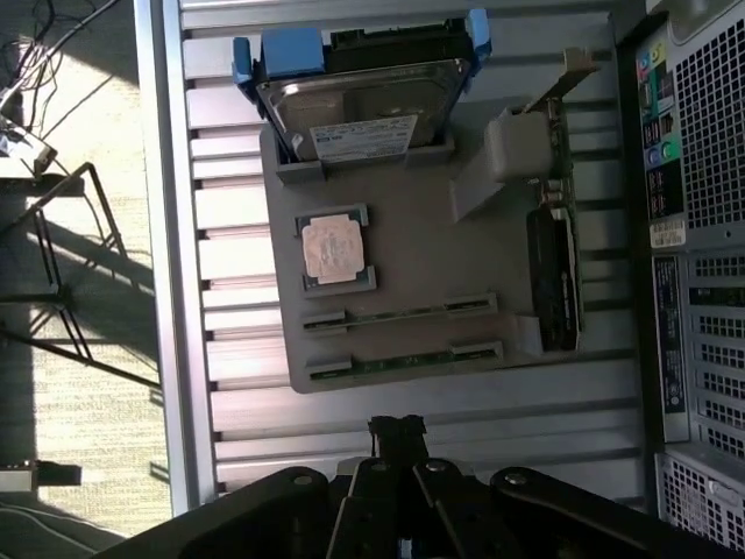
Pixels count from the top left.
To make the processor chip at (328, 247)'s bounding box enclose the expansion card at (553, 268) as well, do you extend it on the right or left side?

right

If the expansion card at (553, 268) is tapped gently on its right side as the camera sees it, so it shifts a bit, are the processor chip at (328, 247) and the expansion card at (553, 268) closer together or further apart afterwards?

closer together

